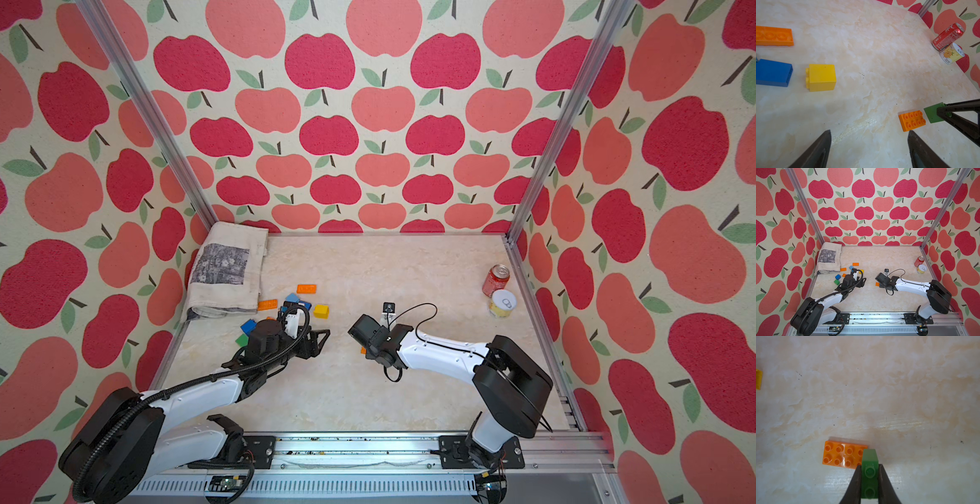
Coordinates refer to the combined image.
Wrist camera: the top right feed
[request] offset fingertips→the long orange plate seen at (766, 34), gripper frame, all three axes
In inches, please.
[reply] Left by 6.9 inches; up by 2.8 inches; forward by 4.7 inches.
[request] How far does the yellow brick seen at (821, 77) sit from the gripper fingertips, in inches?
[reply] 4.3 inches.
